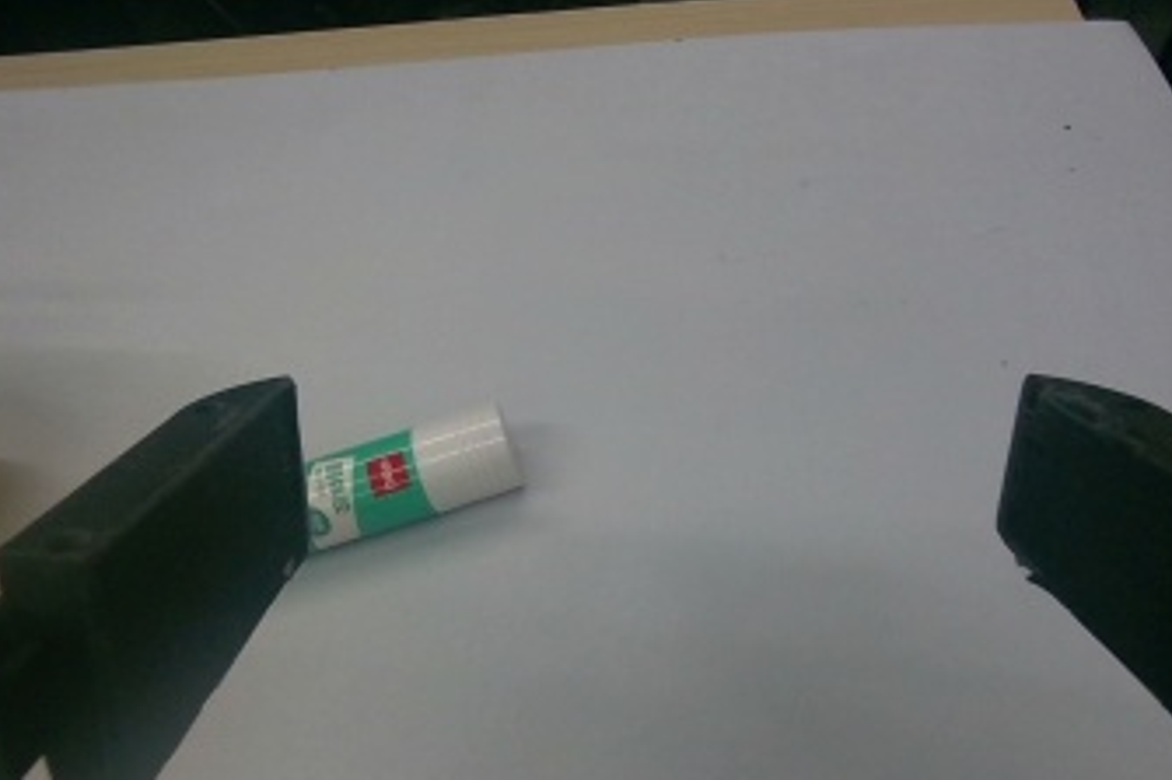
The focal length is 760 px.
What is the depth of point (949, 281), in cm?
24.4
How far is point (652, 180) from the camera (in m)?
0.31
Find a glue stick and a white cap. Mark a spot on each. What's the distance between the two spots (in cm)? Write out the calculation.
Glue stick: at (404, 477), depth ≈ 20.3 cm
White cap: at (460, 445), depth ≈ 20.5 cm
Difference across the image ≈ 1.7 cm
Depth difference = 20.5 − 20.3 = 0.2 cm
Straight-line distance = √(difference across the image² + depth difference²) = √(1.7² + 0.2²) = 1.7 cm
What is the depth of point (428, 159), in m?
0.35
